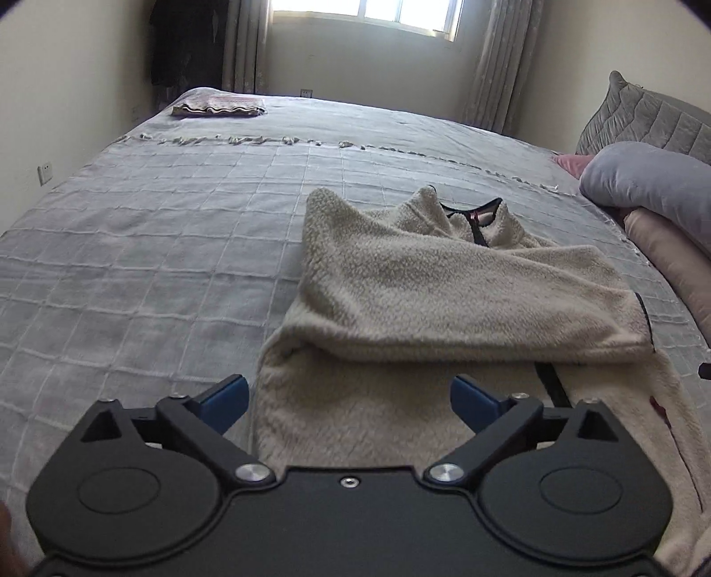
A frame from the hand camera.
Question: Quick one: depth of the grey checked bedspread near (x=156, y=249)? A rough figure will do.
Answer: ~356 mm

Question: Estimate how far the cream fleece jacket near (x=445, y=284) lies from the grey checked bedspread near (x=156, y=249) in the physical scene. A rough figure will do.
Answer: ~341 mm

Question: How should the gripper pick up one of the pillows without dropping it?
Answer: Pinch a corner firmly and lift slowly.

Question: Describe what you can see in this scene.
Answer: A bedroom is seen from behind a dark two-fingered gripper, with a fuzzy light-coloured garment partly folded on a bed with a grey bedspread. Pillows lie along the right side of the bed. A bright window with curtains is at the back of the room.

Question: What's the distance between the spot at (x=573, y=222) and the folded patterned cloth near (x=220, y=107)? A rough figure will do.
Answer: ~1099 mm

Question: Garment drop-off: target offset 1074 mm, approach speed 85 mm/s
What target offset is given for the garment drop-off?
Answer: The target offset for the garment drop-off is 1074 mm.

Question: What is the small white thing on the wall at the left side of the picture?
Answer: It is a wall power outlet.

